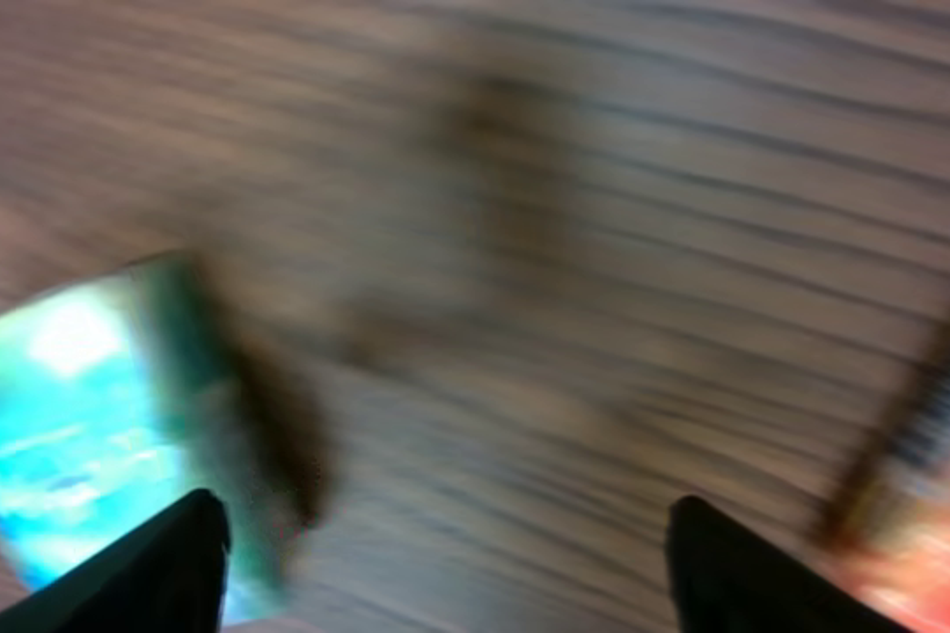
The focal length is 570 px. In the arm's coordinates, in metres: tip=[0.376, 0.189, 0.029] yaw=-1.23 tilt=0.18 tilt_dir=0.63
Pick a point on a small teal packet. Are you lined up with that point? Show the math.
Small teal packet: pixel (73, 401)
Going straight down, the gripper lands at: (469, 431)
Offset right in the picture ≈ -0.071 m
Offset up in the picture ≈ 0.017 m
Picture right, in the arm's axes = (cos(yaw), sin(yaw)) = (cos(-1.23), sin(-1.23)) = (0.334, -0.942)
Picture up, in the arm's axes = (-sin(yaw), cos(yaw)) = (0.942, 0.334)
Move = offset right * picture right + offset up * picture up = -0.071 * (0.334, -0.942) + 0.017 * (0.942, 0.334) = (-0.008, 0.073) m
Target = tip + move = (0.376, 0.189) + (-0.008, 0.073) = (0.368, 0.262) m
Length of the move = sqrt((-0.008)^2 + 0.073^2) = 0.073 m
Lined up (within 0.02 m)? 0.073 >= 0.02, so no
